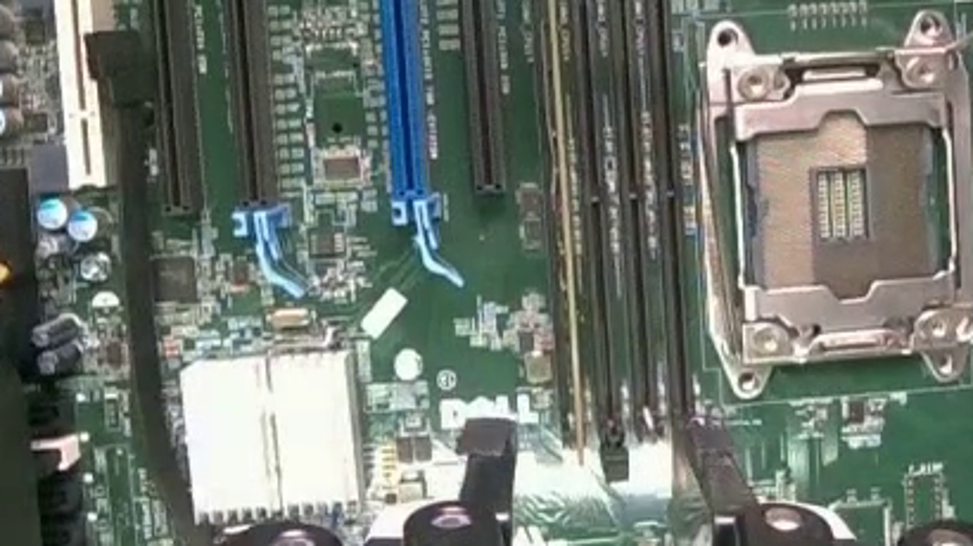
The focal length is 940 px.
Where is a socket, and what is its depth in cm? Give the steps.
Location: (841, 195)
Edges: (831, 52), (848, 360)
Size in the image = sqrt((848 - 831)^2 + (360 - 52)^2) = 308 px
Actual size ≈ 8.4 cm
Depth = focal length * actual size / size in the image = 940 * 8.4 / 308 = 25.6 cm
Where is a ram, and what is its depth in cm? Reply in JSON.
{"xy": [566, 191], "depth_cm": 25.1}
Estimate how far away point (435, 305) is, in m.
0.25
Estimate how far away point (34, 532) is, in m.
0.23
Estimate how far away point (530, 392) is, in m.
0.26
